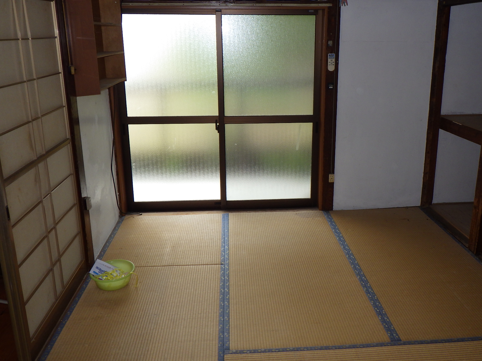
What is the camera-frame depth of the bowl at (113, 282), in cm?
275.6
